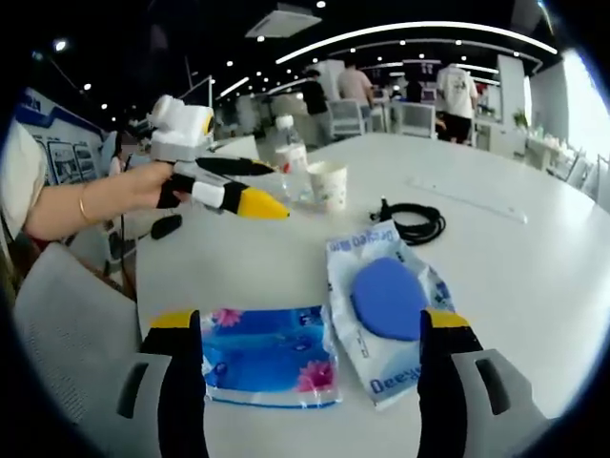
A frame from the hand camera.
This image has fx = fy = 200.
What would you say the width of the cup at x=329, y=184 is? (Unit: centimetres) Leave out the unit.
5.9
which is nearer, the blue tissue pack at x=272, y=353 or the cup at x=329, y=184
blue tissue pack
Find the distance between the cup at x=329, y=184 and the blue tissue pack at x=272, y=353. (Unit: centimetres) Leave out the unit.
25.9
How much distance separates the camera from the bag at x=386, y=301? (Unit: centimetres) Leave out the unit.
18.1
